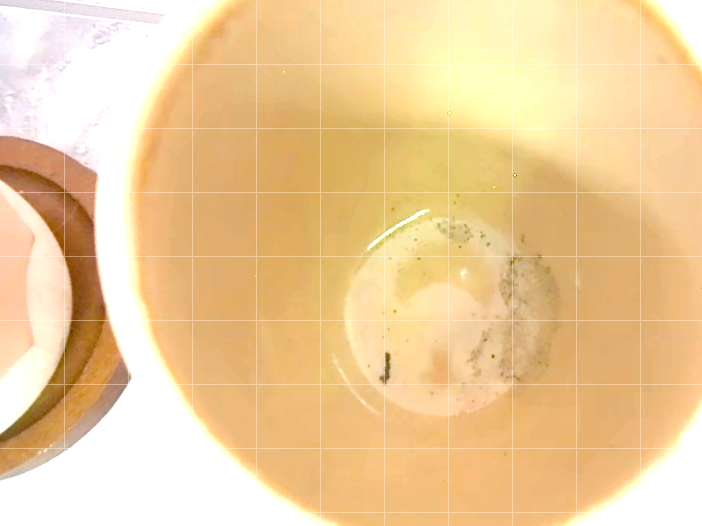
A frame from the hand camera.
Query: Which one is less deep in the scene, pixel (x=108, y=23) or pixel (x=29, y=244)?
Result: Pixel (x=29, y=244).
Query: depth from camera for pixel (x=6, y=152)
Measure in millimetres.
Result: 216 millimeters.
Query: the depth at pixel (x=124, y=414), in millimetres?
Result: 199 millimeters.
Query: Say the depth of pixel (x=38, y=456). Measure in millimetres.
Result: 190 millimeters.
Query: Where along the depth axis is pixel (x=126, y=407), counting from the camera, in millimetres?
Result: 199 millimeters.
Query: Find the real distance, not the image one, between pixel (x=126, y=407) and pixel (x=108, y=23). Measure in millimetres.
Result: 139 millimeters.
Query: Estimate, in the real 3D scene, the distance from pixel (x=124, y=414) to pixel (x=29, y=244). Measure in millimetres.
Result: 60 millimeters.
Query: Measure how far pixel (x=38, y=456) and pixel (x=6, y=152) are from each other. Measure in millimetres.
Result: 98 millimeters.
